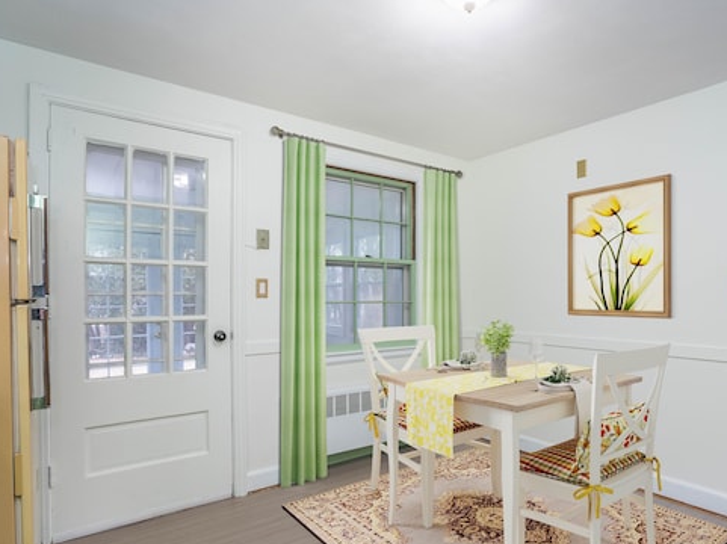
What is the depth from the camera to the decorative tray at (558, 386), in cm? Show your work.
Opposite edges: (537, 380), (584, 381)
Physical span across the line of sight: about 20.7 cm
Span in pixels = sqrt((584 - 537)^2 + (381 - 380)^2) = 47 px
Focal length: about 480 px
Distance = focal length * physical span / span in pixels = 480 * 20.7 / 47 = 211.4 cm
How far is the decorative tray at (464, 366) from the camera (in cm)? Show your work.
Opposite edges: (440, 365), (483, 366)
Physical span across the line of sight: about 24.5 cm
Span in pixels = sqrt((483 - 440)^2 + (366 - 365)^2) = 43 px
Distance = focal length * physical span / span in pixels = 480 * 24.5 / 43 = 273.5 cm
